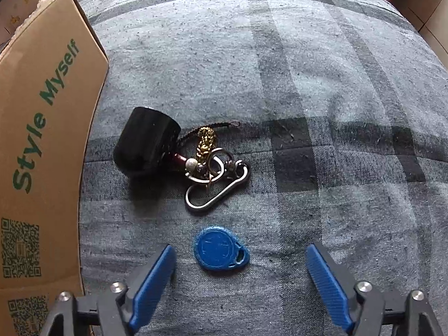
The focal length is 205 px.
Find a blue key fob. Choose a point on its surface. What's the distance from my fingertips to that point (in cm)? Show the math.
Where the fingertips would meet: at (244, 246), depth ~ 12.9 cm
Blue key fob: at (220, 251), depth ~ 11.8 cm
Ahead = object depth - fingertip depth = 11.8 - 12.9 = -1.1 cm
Right of the fingertips ~ -1.4 cm
Down from the fingertips ~ 0.0 cm
Total distance = sqrt(ahead**2 + right**2 + down**2) = sqrt((-1.1)**2 + (-1.4)**2 + 0.0**2) = 1.8 cm
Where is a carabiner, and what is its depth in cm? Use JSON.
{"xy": [218, 197], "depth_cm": 12.9}
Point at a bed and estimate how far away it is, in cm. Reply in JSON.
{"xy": [313, 92], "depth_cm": 14.7}
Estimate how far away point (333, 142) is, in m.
0.14
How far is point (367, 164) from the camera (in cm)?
13.3
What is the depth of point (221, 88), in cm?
14.9
